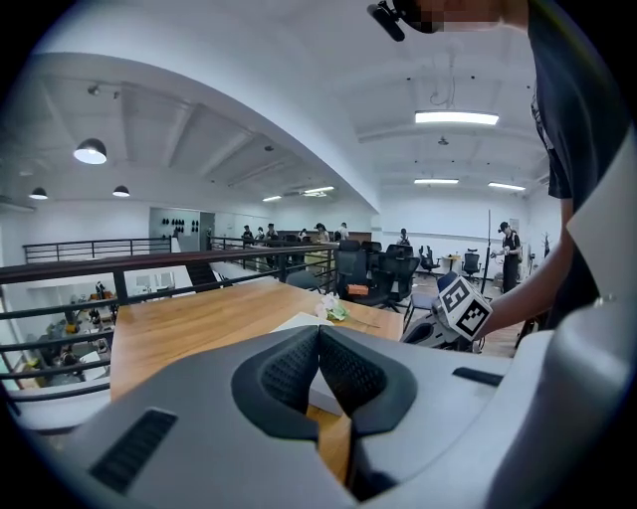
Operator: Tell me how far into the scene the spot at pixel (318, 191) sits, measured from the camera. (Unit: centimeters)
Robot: ~601.7 centimeters
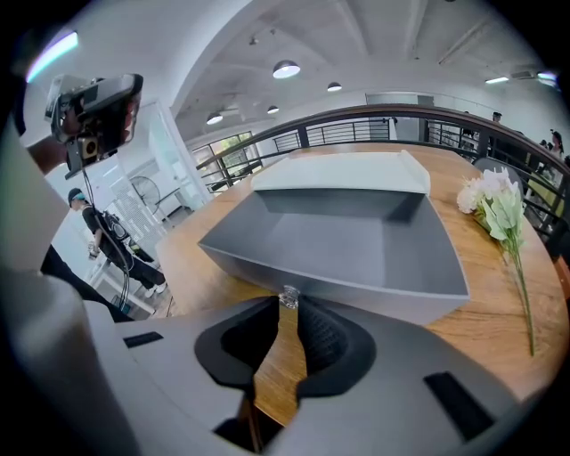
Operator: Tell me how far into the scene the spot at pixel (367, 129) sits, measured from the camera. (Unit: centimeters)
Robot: ~494.2 centimeters
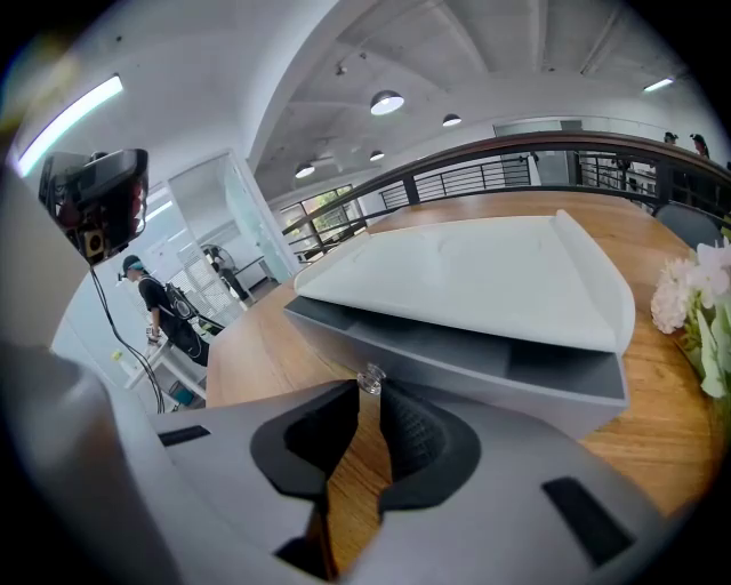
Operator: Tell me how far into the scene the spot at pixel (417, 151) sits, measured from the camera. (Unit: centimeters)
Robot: ~549.5 centimeters
